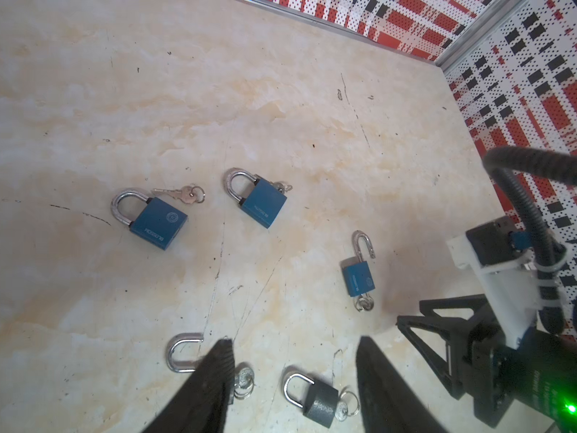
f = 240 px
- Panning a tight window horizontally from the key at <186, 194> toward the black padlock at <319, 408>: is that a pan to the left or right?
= right
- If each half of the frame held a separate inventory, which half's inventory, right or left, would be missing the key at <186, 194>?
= right
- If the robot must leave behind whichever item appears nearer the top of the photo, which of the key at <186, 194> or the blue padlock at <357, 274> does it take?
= the blue padlock
